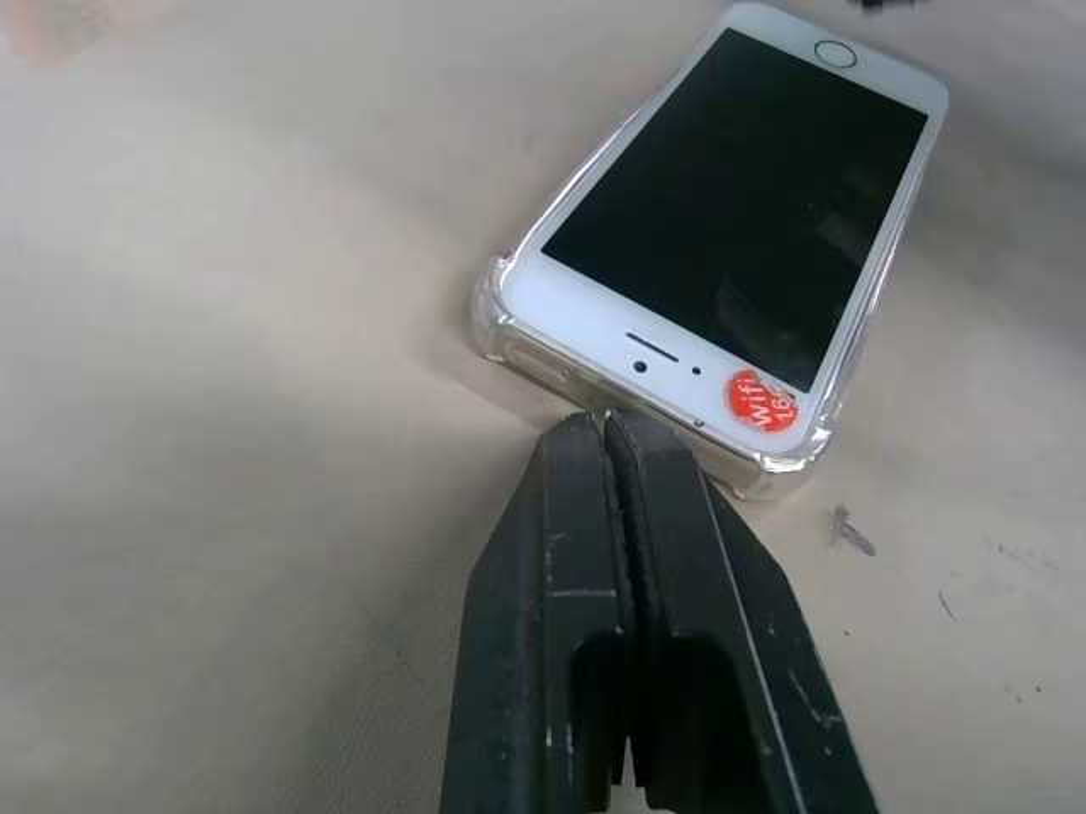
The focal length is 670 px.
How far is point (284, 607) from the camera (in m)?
0.089
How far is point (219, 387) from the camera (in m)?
0.103
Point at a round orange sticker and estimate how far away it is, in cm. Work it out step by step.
Location: (761, 402)
Endpoints: (726, 383), (793, 426)
Span in pixels = sqrt((793 - 726)^2 + (426 - 383)^2) = 80 px
Physical span ≈ 1.2 cm
Depth = focal length * physical span / span in pixels = 670 * 1.2 / 80 = 10.1 cm
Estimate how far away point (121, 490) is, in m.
0.093
